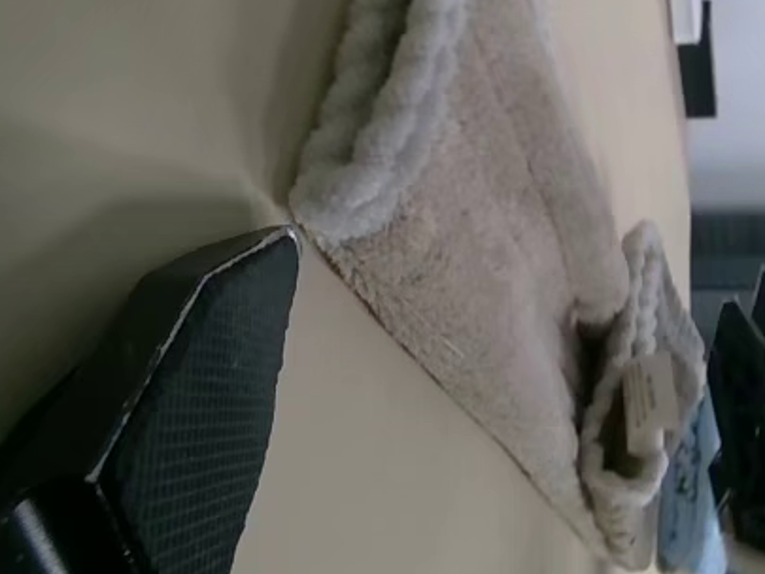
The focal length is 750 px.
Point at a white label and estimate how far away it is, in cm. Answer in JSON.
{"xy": [648, 382], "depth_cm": 24.1}
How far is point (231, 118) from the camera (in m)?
0.09
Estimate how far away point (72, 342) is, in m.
0.07
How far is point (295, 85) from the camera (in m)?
0.10
